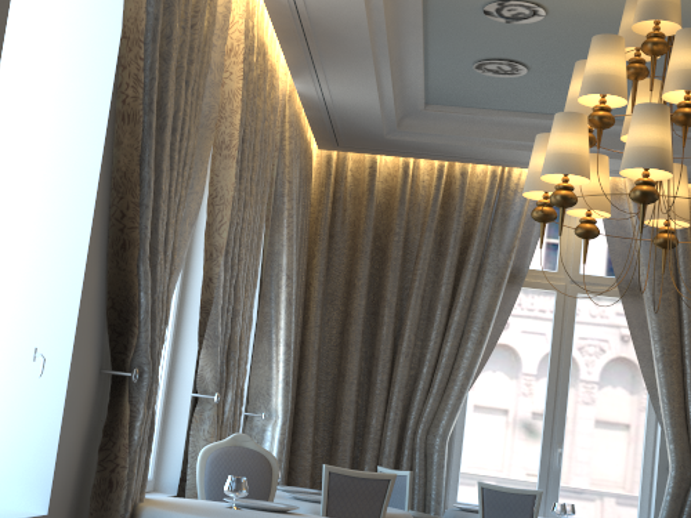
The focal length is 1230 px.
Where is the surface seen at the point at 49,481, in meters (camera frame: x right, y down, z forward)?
(-1.31, 0.98, 5.34)

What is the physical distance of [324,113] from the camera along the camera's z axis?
35.2 feet

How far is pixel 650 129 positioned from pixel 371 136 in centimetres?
525

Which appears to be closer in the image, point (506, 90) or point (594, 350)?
point (506, 90)

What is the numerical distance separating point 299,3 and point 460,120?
11.1ft

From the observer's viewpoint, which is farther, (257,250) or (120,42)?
(257,250)

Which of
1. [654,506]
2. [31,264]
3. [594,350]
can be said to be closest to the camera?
[31,264]

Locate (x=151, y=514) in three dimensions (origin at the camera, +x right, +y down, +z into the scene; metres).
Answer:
(-0.92, 1.21, 5.73)

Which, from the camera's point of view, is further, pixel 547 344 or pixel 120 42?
pixel 547 344

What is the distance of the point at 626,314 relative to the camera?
11.7 meters

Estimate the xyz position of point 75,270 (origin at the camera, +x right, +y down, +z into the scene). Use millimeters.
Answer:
(-1224, 50, 5478)

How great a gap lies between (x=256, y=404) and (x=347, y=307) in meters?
1.62

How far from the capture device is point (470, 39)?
362 inches

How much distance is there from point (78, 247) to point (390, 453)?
642 cm

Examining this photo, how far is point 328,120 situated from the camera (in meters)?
10.9

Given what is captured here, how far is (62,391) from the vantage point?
540cm

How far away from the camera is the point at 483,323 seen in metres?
11.6

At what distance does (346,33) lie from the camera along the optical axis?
8.58m

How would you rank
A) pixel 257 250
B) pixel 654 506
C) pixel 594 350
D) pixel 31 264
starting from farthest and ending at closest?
pixel 594 350 → pixel 654 506 → pixel 257 250 → pixel 31 264

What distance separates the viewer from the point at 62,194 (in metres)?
5.54

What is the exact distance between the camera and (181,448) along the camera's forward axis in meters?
8.16

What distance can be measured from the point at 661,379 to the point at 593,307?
7.16 m

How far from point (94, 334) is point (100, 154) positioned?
0.87m
